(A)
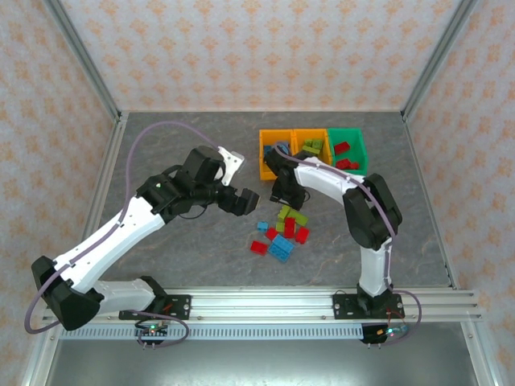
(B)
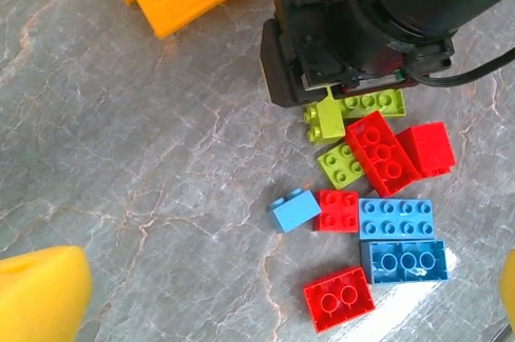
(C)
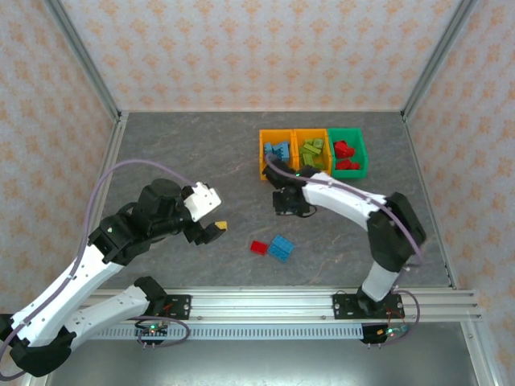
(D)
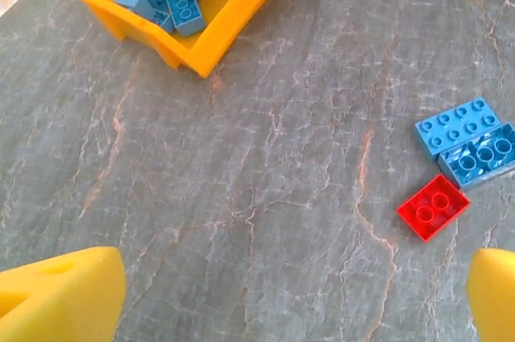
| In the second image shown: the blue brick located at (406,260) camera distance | 12.9 in |
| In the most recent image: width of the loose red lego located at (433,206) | 1.2 in |
